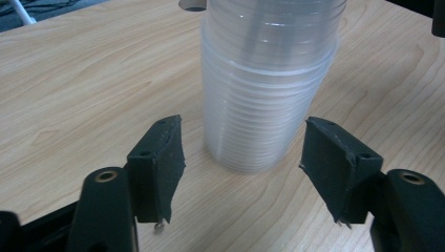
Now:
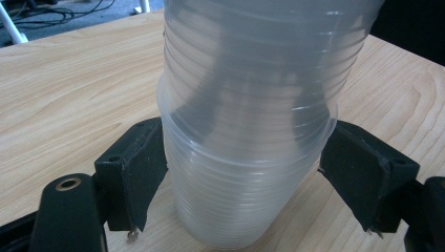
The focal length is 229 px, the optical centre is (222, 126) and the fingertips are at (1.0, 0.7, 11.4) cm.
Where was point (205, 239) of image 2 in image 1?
[229, 164]
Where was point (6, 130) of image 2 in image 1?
[56, 89]
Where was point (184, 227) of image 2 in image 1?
[213, 158]
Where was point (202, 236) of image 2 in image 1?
[228, 162]
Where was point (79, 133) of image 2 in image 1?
[116, 90]
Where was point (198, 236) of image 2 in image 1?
[225, 163]
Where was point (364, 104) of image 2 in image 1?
[369, 61]
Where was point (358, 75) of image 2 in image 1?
[364, 35]
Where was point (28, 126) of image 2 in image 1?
[73, 86]
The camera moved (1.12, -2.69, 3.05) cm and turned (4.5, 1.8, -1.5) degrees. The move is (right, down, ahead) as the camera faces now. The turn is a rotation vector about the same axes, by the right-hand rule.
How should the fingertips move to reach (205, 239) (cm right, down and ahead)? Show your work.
In image 1: (229, 164)
Lens distortion: small
With the camera's turn undone = (229, 164) rotated by (-4.5, -1.8, 1.5) degrees = (221, 183)
Shift in y = 183 - 239 = -56 px
Pixels from centre = 183 - 126 = 57 px
Depth = (focal length * move down - pixels from centre * move ahead) / shift = (229 * (-2.69) - 57 * 3.05) / (-56) = (-616.01 - 173.85) / (-56) = -789.86 / (-56) = 14.1 cm
Right of the camera = (x - centre x) * depth / focal length = (205 - 222) * 14.1 / 229 = -1.0 cm
Down from the camera = (y - centre y) * depth / focal length = (239 - 126) * 14.1 / 229 = 7.0 cm
From the fingertips = (right, down, depth) - fingertips = (-1.0, 7.0, 14.1) - (1.0, 0.7, 11.4) = (-2.0, 6.3, 2.7) cm
If I closed now, would that point be between the fingertips? no
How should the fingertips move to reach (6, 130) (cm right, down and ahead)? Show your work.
In image 1: (56, 89)
Lens distortion: small
With the camera's turn undone = (56, 89) rotated by (-4.5, -1.8, 1.5) degrees = (47, 102)
Shift in x = 47 - 6 = 41 px
Pixels from centre = 47 - 222 = -175 px
Depth = (focal length * move right - pixels from centre * move ahead) / shift = (229 * 1.12 - (-175) * 3.05) / 41 = (256.48 - (-533.75)) / 41 = 790.23 / 41 = 19.3 cm
Right of the camera: about -18.4 cm
Down from the camera: about 0.4 cm
From the fingertips = (right, down, depth) - fingertips = (-18.4, 0.4, 19.3) - (1.0, 0.7, 11.4) = (-19.4, -0.3, 7.9) cm
If I closed now, would that point be between the fingertips? no
